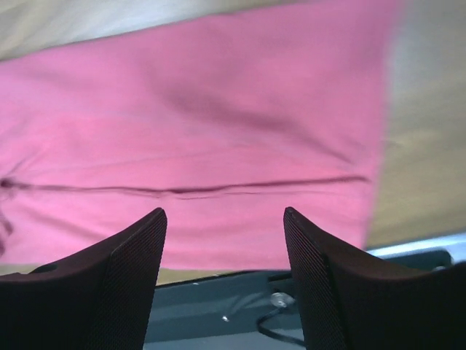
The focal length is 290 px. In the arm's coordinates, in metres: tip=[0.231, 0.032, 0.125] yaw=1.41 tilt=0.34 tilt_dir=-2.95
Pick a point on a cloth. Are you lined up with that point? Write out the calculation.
Cloth: at (235, 118)
Going straight down, the gripper lands at: (243, 128)
Offset right in the image ~ -0.007 m
Offset up in the image ~ 0.009 m
Image right, in the arm's axes = (cos(yaw), sin(yaw)) = (cos(1.41), sin(1.41)) = (0.160, 0.987)
Image up, in the arm's axes = (-sin(yaw), cos(yaw)) = (-0.987, 0.160)
Move = offset right * image right + offset up * image up = -0.007 * (0.160, 0.987) + 0.009 * (-0.987, 0.160) = (-0.010, -0.005) m
Goal = tip + move = (0.231, 0.032) + (-0.010, -0.005) = (0.221, 0.027) m
Distance to move = sqrt((-0.010)**2 + (-0.005)**2) = 0.011 m
Lined up (within 0.02 m)? 0.011 < 0.02, so yes
